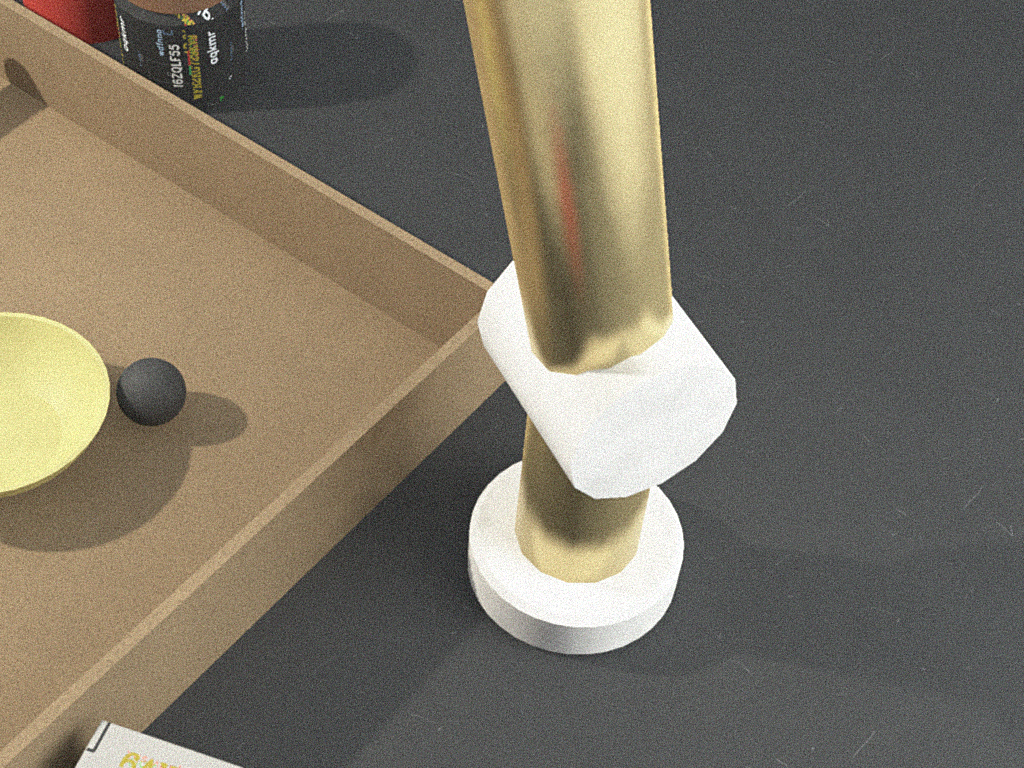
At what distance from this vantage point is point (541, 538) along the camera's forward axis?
865 millimetres

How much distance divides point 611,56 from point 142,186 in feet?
1.90

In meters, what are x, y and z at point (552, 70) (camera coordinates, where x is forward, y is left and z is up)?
(0.596, -0.015, 0.112)

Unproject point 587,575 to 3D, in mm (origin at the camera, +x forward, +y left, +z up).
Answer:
(877, -40, -101)

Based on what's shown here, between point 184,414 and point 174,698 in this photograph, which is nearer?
point 174,698

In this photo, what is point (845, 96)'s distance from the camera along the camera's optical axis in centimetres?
121.7

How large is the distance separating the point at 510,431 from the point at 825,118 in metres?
0.38

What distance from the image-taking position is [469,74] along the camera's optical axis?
1.21 metres

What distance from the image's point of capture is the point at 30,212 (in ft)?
3.55

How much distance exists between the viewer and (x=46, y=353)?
976 millimetres

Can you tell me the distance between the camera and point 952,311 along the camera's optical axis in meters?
1.08

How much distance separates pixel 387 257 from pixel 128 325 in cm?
16.6

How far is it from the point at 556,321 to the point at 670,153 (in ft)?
1.54

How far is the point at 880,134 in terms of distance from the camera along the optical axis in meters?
1.19

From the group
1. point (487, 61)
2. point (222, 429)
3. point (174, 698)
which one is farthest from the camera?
point (222, 429)

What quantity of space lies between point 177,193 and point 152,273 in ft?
0.24

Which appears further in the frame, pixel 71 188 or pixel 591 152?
pixel 71 188

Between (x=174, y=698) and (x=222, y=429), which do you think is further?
(x=222, y=429)

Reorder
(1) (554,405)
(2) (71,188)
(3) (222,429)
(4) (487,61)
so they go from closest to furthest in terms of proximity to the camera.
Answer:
(4) (487,61) < (1) (554,405) < (3) (222,429) < (2) (71,188)

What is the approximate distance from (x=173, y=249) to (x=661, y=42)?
41.0 cm

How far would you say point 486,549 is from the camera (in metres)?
0.89

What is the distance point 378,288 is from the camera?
103.1cm

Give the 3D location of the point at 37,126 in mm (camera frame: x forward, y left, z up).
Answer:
(1135, 323, 176)
